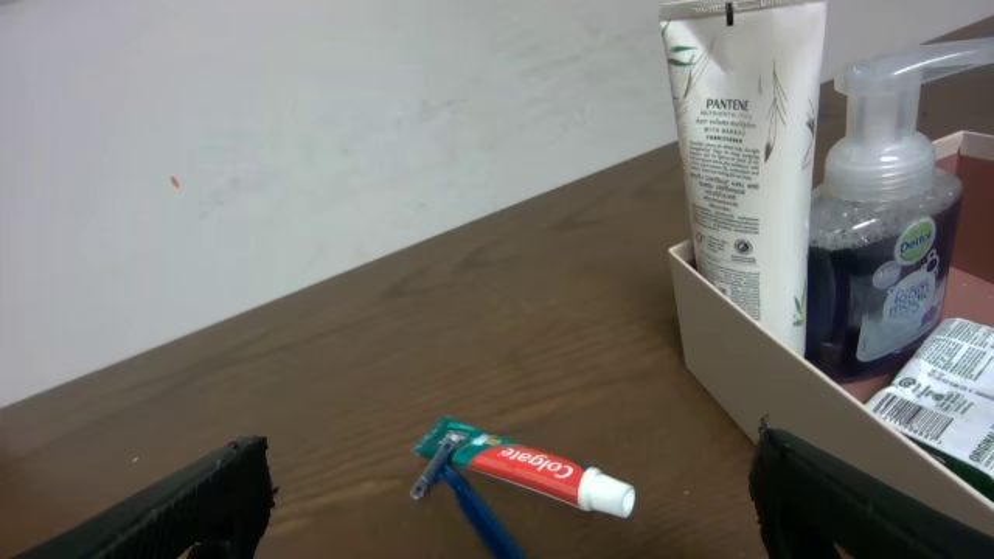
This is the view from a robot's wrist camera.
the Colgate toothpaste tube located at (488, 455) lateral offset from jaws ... Left 0.7 cm.
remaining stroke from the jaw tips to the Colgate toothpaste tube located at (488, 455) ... 14.9 cm.
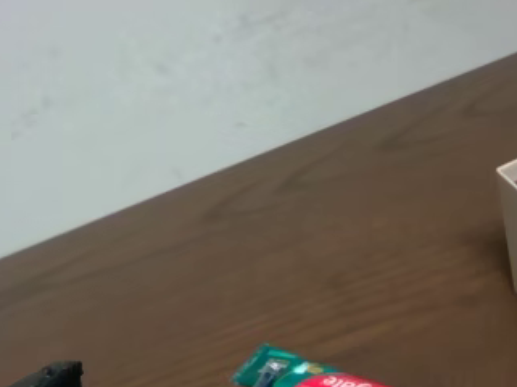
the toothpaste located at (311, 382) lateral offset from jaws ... Left 0.7 cm.
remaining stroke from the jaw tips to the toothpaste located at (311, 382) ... 14.8 cm.
